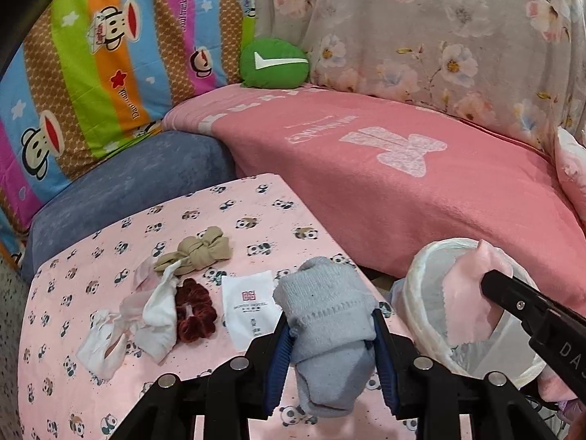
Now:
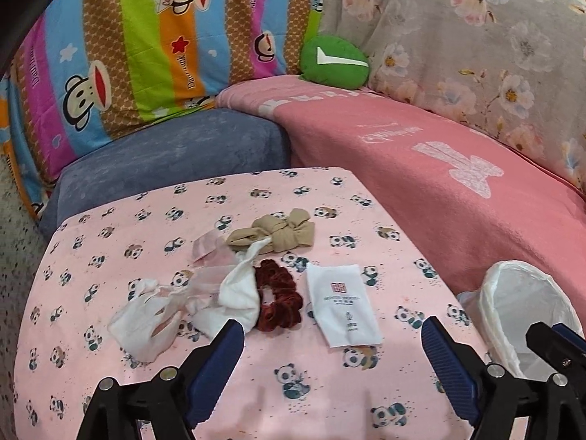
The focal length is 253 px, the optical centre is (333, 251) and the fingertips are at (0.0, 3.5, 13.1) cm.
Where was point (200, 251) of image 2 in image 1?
[138, 279]
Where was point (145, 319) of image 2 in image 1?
[99, 344]
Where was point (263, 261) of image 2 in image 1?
[185, 280]
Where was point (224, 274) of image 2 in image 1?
[148, 298]
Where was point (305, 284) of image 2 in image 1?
[221, 296]
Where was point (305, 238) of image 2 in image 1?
[219, 253]
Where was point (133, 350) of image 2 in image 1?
[95, 371]
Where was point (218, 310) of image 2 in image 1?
[149, 329]
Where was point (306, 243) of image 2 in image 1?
[222, 257]
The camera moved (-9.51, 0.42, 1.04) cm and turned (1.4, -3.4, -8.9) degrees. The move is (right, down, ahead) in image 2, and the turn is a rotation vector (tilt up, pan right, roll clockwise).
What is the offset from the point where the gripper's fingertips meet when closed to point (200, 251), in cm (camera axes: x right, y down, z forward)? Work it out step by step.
In image 1: (138, 279)
Lens distortion: too large to triangulate
Estimated depth ~ 27.1 cm
Right of the camera ~ -15.8 cm
Down from the camera ~ 0.0 cm
Offset = (right, down, depth) - fingertips = (-15.8, 0.0, 27.1) - (0.0, 3.5, 13.1) = (-15.8, -3.5, 14.0) cm
If I closed now, would that point be between the fingertips? no
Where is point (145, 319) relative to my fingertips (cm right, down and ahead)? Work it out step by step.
In image 1: (99, 344)
Lens distortion: too large to triangulate
Estimated depth ~ 18.7 cm
Right of the camera ~ -18.2 cm
Down from the camera ~ 6.5 cm
Offset = (right, down, depth) - fingertips = (-18.2, 6.5, 18.7) - (0.0, 3.5, 13.1) = (-18.2, 3.0, 5.6) cm
If I closed now, would that point be between the fingertips? no
